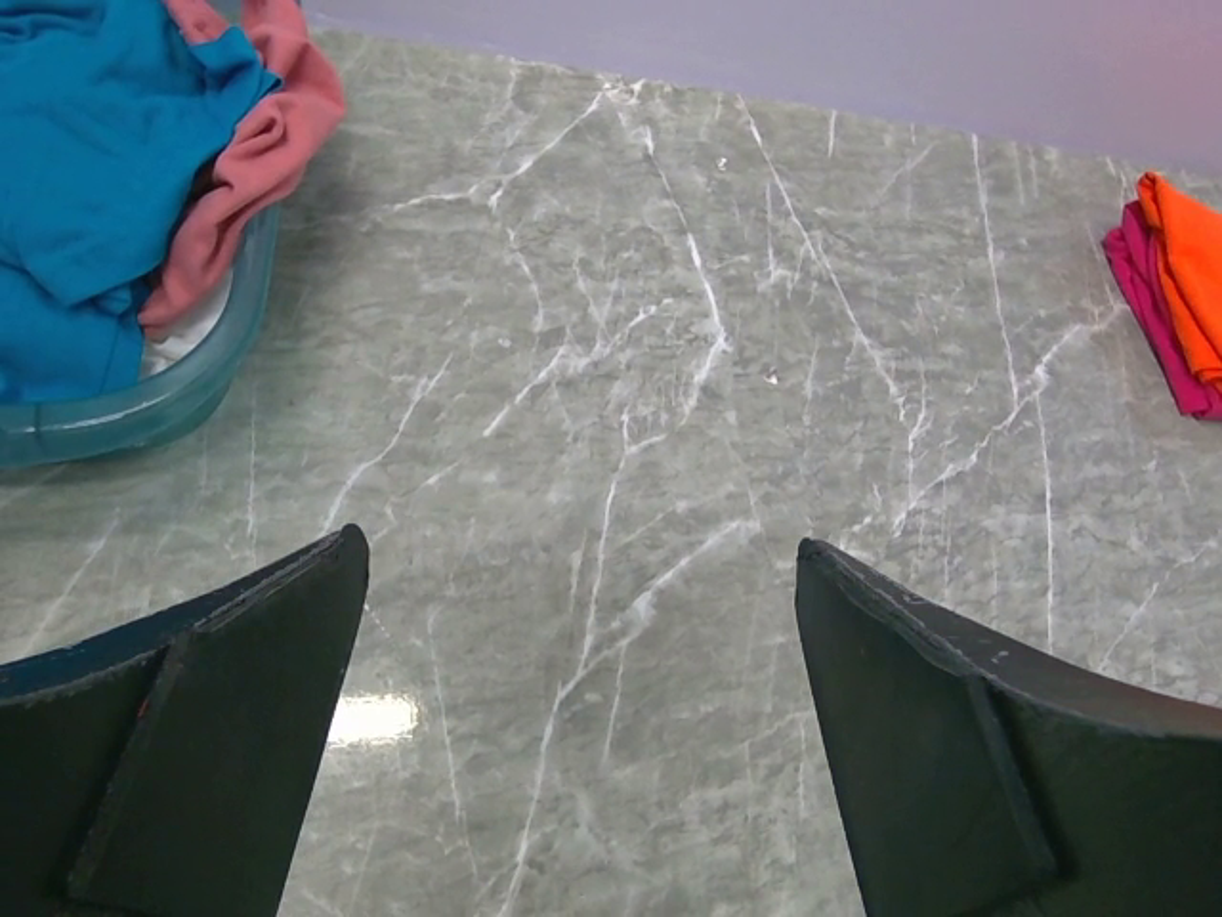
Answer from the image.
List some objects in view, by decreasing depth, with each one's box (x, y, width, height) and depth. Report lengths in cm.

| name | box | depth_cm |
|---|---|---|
| pink cloth | [1104, 201, 118, 219] | 63.8 |
| orange folded cloth | [1136, 172, 86, 216] | 61.1 |
| pink cloth | [139, 0, 207, 334] | 35.7 |
| blue cloth | [0, 0, 279, 401] | 33.9 |
| teal plastic basket | [0, 206, 279, 262] | 30.2 |

